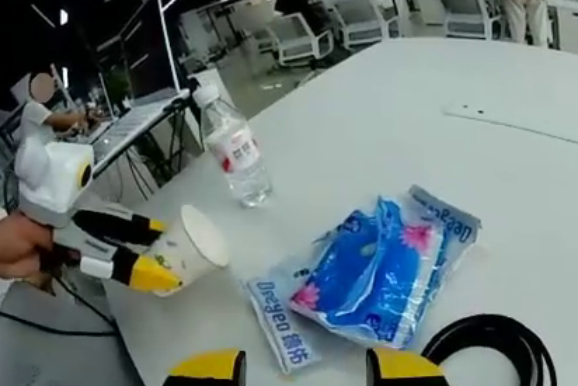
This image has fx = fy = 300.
distance between the bottle seen at 229,139 and the cup seen at 191,249 (inches) ... 6
the bottle seen at 229,139 width estimate (inches) ... 2
the cup seen at 191,249 depth value (inches) ... 10
the bottle seen at 229,139 distance from viewpoint (inches) ... 13
